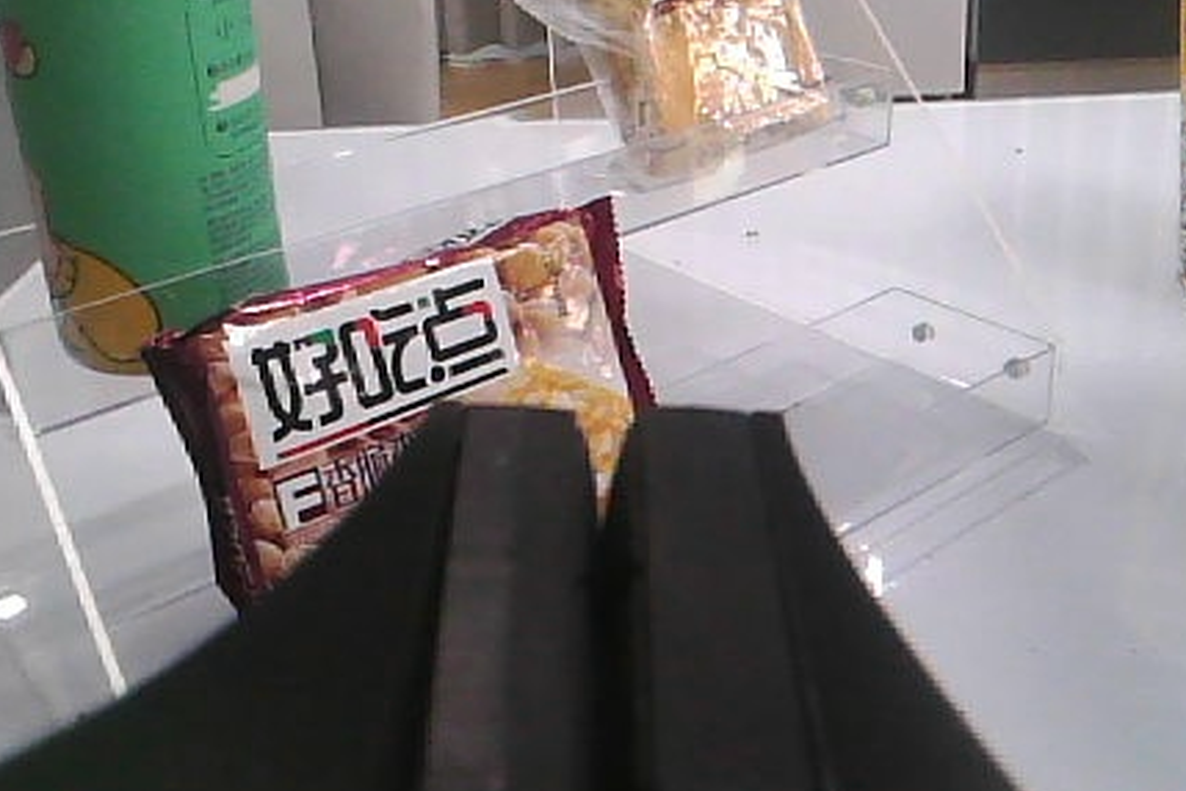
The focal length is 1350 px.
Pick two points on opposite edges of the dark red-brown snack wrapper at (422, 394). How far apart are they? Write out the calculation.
Actual span ≈ 13.3 cm
Endpoints: (196, 469), (626, 327)
Span in the image = √((626 − 196)² + (469 − 327)²) = 453 px
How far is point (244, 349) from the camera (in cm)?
34.3
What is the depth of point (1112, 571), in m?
0.435
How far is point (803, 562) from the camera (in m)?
0.092
